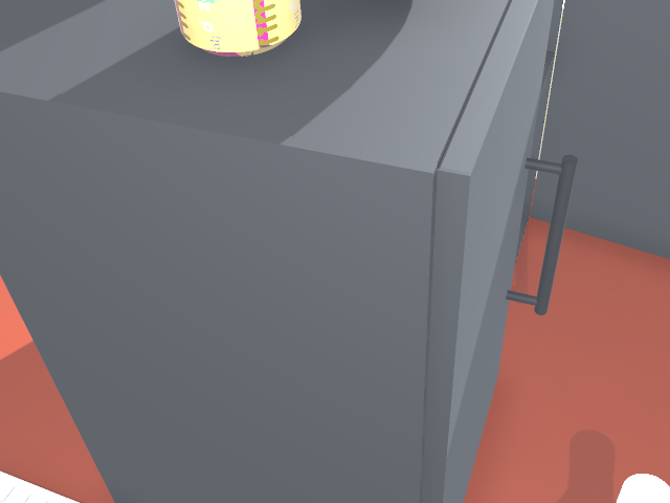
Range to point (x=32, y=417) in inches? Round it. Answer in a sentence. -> Point (x=32, y=417) is at a depth of 32 inches.
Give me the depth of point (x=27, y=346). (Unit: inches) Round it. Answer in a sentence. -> The distance between the lens and point (x=27, y=346) is 34 inches.
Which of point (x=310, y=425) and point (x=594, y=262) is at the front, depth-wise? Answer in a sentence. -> Comparing point (x=310, y=425) with point (x=594, y=262), the nearer to the camera is point (x=310, y=425).
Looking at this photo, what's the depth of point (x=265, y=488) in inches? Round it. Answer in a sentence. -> The camera is separated from point (x=265, y=488) by 23 inches.
